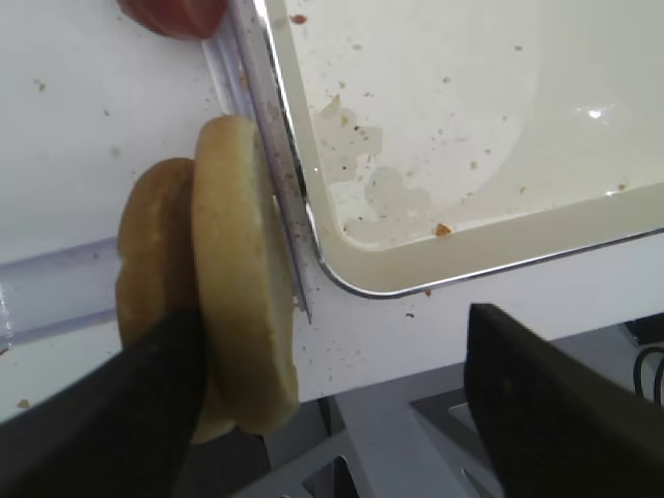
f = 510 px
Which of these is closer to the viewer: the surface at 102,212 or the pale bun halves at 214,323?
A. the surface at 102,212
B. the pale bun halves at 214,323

B.

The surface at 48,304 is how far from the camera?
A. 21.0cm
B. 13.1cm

A.

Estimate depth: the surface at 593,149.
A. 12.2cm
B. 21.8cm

B.

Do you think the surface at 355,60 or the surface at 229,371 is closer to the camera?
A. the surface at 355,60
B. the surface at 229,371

B.

